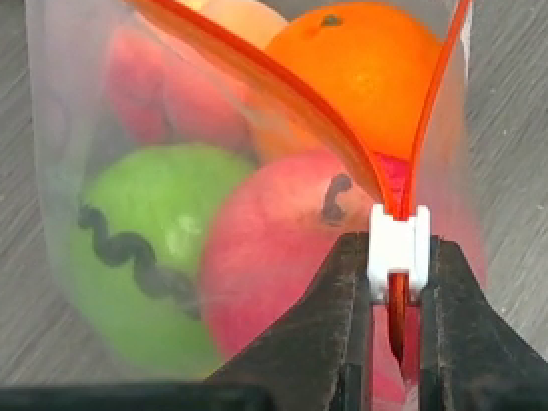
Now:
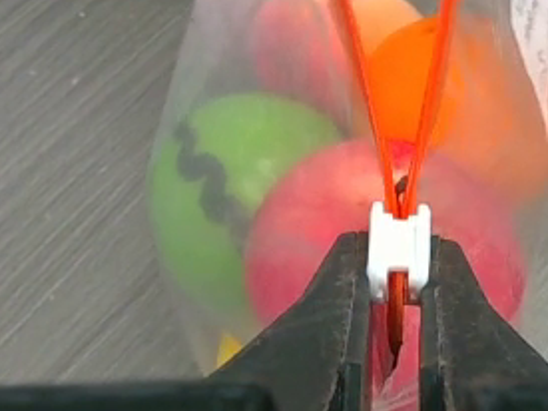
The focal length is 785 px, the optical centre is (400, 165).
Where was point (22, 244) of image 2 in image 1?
out of view
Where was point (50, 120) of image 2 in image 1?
out of view
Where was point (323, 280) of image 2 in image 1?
on the gripper
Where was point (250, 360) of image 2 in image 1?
on the gripper
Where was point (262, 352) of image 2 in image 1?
on the gripper
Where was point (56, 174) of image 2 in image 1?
out of view
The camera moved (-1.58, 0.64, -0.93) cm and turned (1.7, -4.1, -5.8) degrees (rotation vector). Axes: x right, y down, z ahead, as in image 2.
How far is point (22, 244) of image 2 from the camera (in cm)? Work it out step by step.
Same point in image 1: out of view, so can't triangulate
Depth by eye ≈ 39.0 cm
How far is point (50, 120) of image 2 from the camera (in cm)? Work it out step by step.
Same point in image 1: out of view, so can't triangulate
Depth by eye ≈ 41.6 cm
